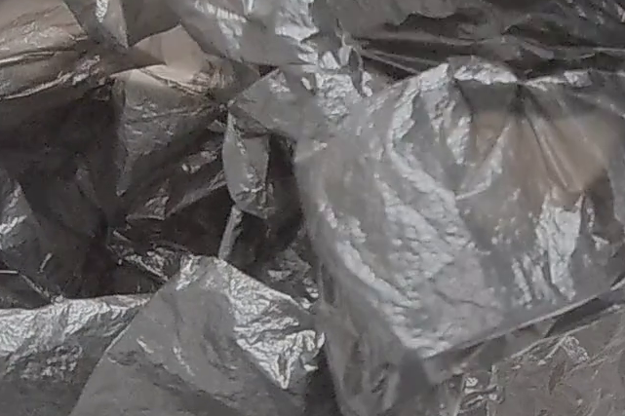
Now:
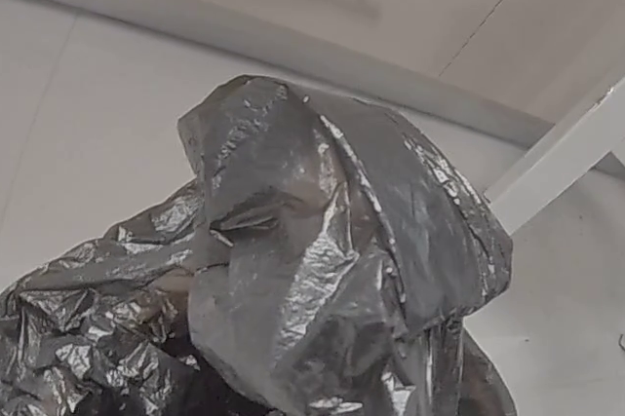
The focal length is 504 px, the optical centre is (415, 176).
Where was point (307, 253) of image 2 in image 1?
moved
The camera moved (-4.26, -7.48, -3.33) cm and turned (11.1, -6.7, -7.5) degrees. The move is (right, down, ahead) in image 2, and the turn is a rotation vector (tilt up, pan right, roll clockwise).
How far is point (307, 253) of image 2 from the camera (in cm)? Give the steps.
Match in image 1: it moved, so can't triangulate
Estimated depth ≈ 6.8 cm
